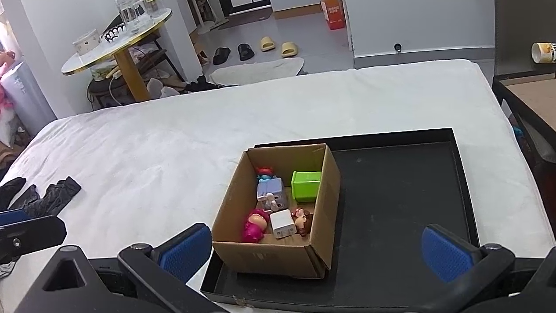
The real width of the cardboard box seen at (x=300, y=257) is roughly nineteen centimetres.
Along the camera's viewing axis, the black tray seen at (x=378, y=273) is forty-seven centimetres out.
The cardboard box seen at (x=300, y=257) is at a depth of forty-two centimetres.
